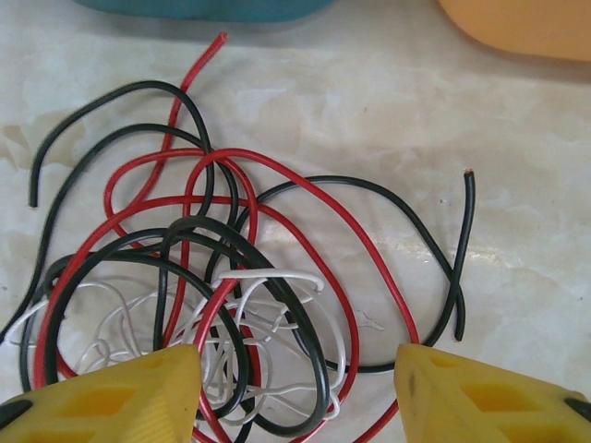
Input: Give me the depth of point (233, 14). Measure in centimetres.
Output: ~13.6 cm.
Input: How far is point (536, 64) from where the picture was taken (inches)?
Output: ~5.7 in.
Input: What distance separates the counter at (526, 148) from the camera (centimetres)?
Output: ~14.6 cm.
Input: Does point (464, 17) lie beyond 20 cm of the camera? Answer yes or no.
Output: No.
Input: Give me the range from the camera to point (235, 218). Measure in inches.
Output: ~6.0 in.
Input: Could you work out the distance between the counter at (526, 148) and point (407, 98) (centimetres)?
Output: ~5.2 cm.
